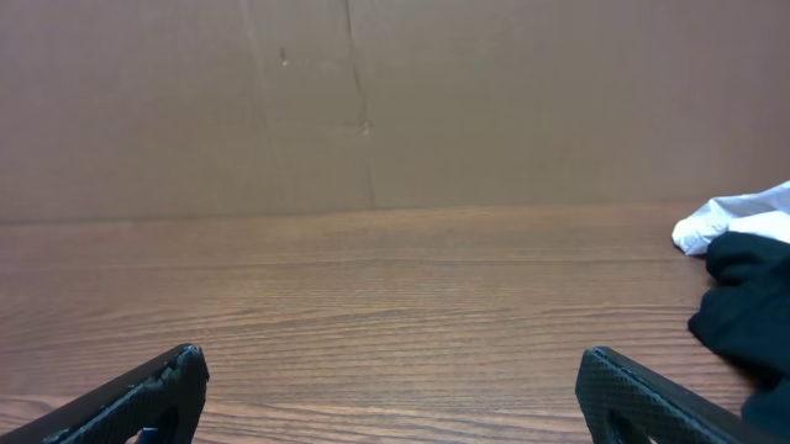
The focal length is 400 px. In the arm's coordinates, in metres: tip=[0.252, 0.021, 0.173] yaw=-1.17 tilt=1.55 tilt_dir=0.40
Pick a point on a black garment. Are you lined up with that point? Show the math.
Black garment: pixel (738, 324)
Spot straight below the gripper: below the image
Offset right in the image ≈ 0.255 m
Offset up in the image ≈ 0.173 m
Image right, in the arm's axes = (cos(yaw), sin(yaw)) = (cos(-1.17), sin(-1.17)) = (0.390, -0.921)
Image up, in the arm's axes = (-sin(yaw), cos(yaw)) = (0.921, 0.390)
Move = offset right × image right + offset up × image up = 0.255 × (0.390, -0.921) + 0.173 × (0.921, 0.390) = (0.259, -0.167) m
New position = tip + move = (0.252, 0.021) + (0.259, -0.167) = (0.511, -0.146) m
Length of the move = √(0.259² + (-0.167)²) = 0.308 m
Lined up (within 0.02 m)? 0.308 ≥ 0.02, so no
